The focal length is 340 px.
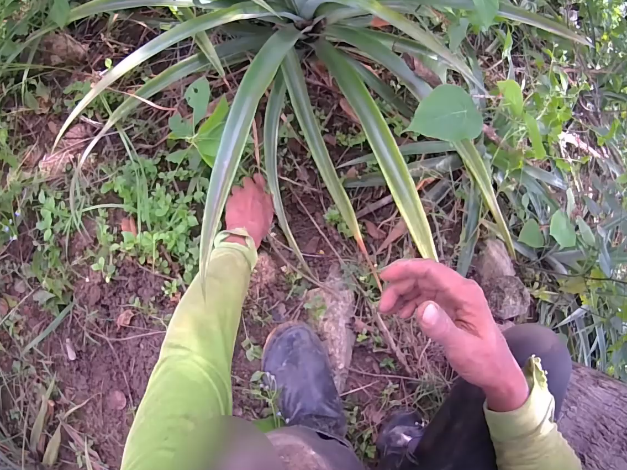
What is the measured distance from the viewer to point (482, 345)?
9.23 inches

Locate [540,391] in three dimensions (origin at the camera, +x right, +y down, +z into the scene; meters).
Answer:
(0.225, 0.150, 0.252)

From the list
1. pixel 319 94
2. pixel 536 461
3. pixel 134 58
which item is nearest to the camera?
pixel 536 461

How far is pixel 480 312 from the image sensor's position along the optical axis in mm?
247

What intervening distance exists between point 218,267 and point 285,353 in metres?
0.18

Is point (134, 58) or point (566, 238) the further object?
point (566, 238)

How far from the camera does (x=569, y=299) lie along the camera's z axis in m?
0.76

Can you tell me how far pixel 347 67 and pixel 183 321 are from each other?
494 mm

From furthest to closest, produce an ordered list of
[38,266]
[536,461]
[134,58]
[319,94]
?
1. [319,94]
2. [38,266]
3. [134,58]
4. [536,461]

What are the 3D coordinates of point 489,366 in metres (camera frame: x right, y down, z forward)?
(0.145, 0.106, 0.236)

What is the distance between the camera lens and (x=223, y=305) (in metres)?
0.40

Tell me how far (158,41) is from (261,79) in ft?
0.48

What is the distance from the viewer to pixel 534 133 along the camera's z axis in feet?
1.44

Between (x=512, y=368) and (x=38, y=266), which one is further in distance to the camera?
(x=38, y=266)

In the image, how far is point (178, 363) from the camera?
30.1 cm

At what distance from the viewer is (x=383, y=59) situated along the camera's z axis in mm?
501

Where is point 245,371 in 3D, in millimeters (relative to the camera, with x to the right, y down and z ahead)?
(-117, 234, 542)

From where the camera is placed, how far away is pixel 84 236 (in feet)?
1.69

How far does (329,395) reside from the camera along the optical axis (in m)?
0.51

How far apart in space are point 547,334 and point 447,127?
29.9cm

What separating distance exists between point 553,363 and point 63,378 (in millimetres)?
796

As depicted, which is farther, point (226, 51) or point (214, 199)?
point (226, 51)

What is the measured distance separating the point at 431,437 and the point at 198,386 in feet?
1.16
